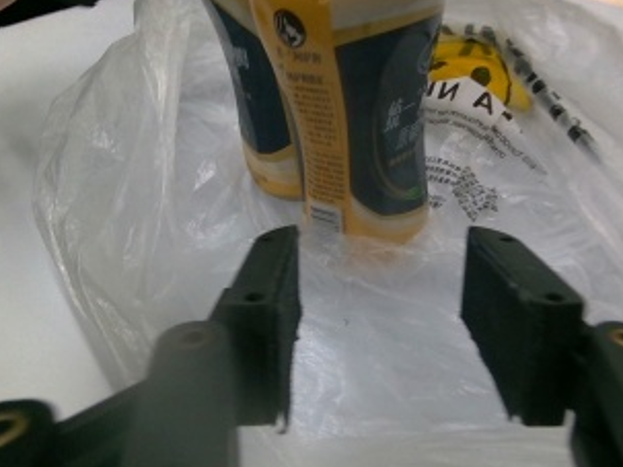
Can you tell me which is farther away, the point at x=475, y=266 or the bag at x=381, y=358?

bag at x=381, y=358

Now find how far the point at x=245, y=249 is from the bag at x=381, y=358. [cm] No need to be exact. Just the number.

9

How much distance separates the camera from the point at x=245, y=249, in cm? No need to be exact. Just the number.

22

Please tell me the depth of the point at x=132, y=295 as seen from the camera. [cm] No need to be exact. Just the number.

21

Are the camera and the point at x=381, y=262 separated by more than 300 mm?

no

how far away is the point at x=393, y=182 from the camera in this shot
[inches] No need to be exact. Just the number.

7

